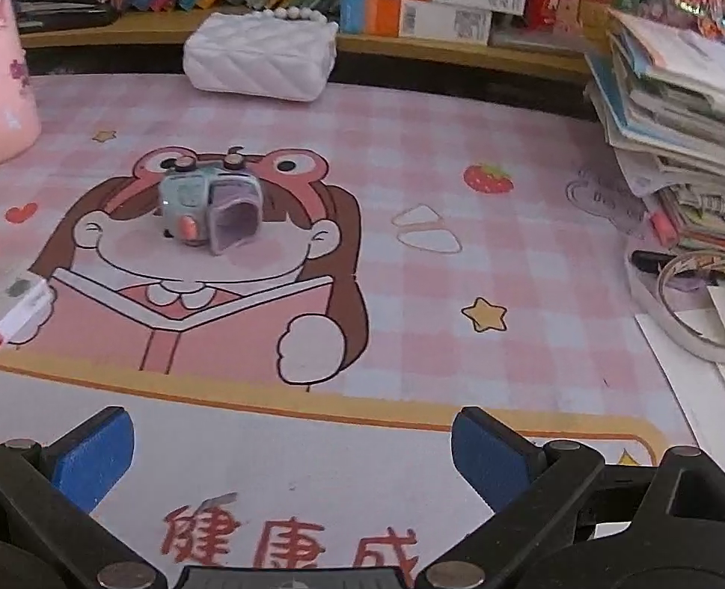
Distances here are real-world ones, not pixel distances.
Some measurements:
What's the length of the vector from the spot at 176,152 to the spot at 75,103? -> ~0.157 m
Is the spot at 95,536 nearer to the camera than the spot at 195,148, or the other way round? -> the spot at 95,536
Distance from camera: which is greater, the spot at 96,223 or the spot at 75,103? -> the spot at 75,103
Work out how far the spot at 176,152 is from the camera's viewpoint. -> ~0.392 m
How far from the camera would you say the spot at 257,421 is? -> ~0.239 m
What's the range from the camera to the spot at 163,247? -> ~0.314 m
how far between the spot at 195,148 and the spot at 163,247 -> ~0.119 m
